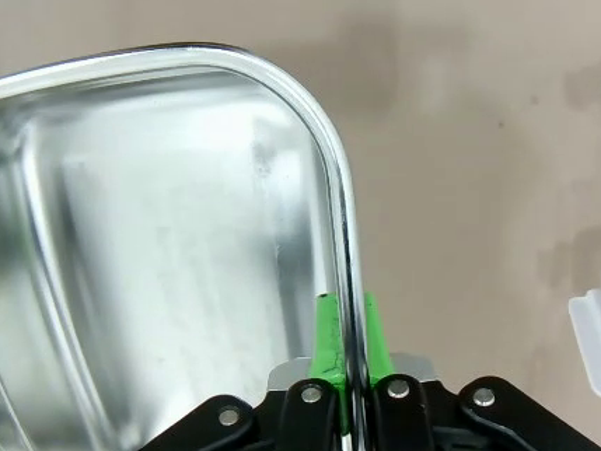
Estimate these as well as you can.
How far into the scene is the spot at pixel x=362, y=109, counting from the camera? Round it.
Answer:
about 31 centimeters
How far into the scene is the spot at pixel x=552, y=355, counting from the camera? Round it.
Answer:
about 33 centimeters
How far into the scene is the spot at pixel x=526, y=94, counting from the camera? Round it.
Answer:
about 29 centimeters
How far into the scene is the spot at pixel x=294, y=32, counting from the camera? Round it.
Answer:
about 30 centimeters
